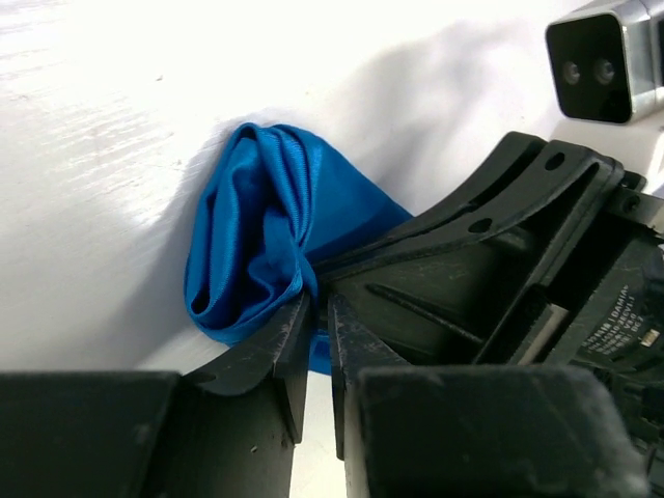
Q1. Estimate the camera's range to point x=120, y=150. In centimeters, please.
A1. 12.0 cm.

Q2. Could you check if point x=84, y=157 is closer to the camera than 5 cm? Answer yes or no.
A2. No.

Q3. How far is point x=413, y=254 from me, looking through this camera, in centimeters?
A3. 14.6 cm.

Q4. I want to know how far point x=586, y=31 is from the camera. In centimeters, please.
A4. 15.2 cm.

Q5. What distance separates point x=315, y=333 from the camera, in centimeters?
A5. 15.5 cm.

Q6. Tell me how far into the scene point x=302, y=89 sits, measured from the camera. In centimeters, please.
A6. 16.1 cm.

Q7. Point x=368, y=321 and point x=84, y=157: distance, in centimeters?
A7. 10.9 cm.

Q8. From where this photo was taken, how far away is point x=368, y=321, in centimeters?
A8. 15.8 cm.

